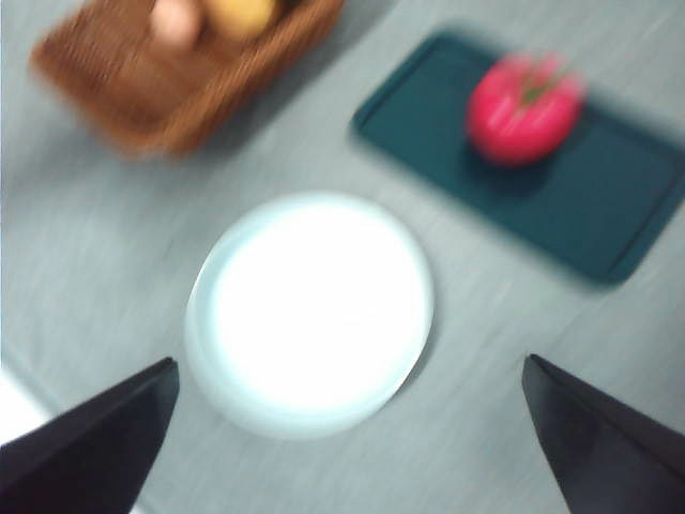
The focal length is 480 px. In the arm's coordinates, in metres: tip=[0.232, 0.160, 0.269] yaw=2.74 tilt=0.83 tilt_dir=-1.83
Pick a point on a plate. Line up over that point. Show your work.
Plate: pixel (311, 312)
Going straight down, the gripper lands at: (402, 447)
Gap right in the picture ≈ -0.067 m
Gap up in the picture ≈ 0.099 m
Picture right, in the arm's axes = (cos(yaw), sin(yaw)) = (cos(2.74), sin(2.74)) = (-0.920, 0.391)
Picture up, in the arm's axes = (-sin(yaw), cos(yaw)) = (-0.391, -0.920)
Move = gap right × picture right + gap up × picture up = -0.067 × (-0.920, 0.391) + 0.099 × (-0.391, -0.920) = (0.023, -0.117) m
Goal = tip + move = (0.232, 0.160) + (0.023, -0.117) = (0.255, 0.043) m
Distance to move = √(0.023² + (-0.117)²) = 0.119 m
Lined up to begin with (within 0.02 m)? 0.119 ≥ 0.02, so no
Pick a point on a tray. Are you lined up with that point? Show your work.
Tray: pixel (611, 181)
Going straight down, the gripper lands at: (402, 447)
Gap right in the picture ≈ 0.178 m
Gap up in the picture ≈ 0.200 m
Picture right, in the arm's axes = (cos(yaw), sin(yaw)) = (cos(2.74), sin(2.74)) = (-0.920, 0.391)
Picture up, in the arm's axes = (-sin(yaw), cos(yaw)) = (-0.391, -0.920)
Move = gap right × picture right + gap up × picture up = 0.178 × (-0.920, 0.391) + 0.200 × (-0.391, -0.920) = (-0.242, -0.114) m
Goal = tip + move = (0.232, 0.160) + (-0.242, -0.114) = (-0.010, 0.046) m
Distance to move = √((-0.242)² + (-0.114)²) = 0.268 m
Lined up (within 0.02 m)? 0.268 ≥ 0.02, so no
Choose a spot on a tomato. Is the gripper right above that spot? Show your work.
Tomato: pixel (522, 106)
Going straight down, the gripper lands at: (402, 447)
Gap right in the picture ≈ 0.102 m
Gap up in the picture ≈ 0.232 m
Picture right, in the arm's axes = (cos(yaw), sin(yaw)) = (cos(2.74), sin(2.74)) = (-0.920, 0.391)
Picture up, in the arm's axes = (-sin(yaw), cos(yaw)) = (-0.391, -0.920)
Move = gap right × picture right + gap up × picture up = 0.102 × (-0.920, 0.391) + 0.232 × (-0.391, -0.920) = (-0.185, -0.174) m
Goal = tip + move = (0.232, 0.160) + (-0.185, -0.174) = (0.047, -0.014) m
Distance to move = √((-0.185)² + (-0.174)²) = 0.254 m
Lined up (within 0.02 m)? 0.254 ≥ 0.02, so no
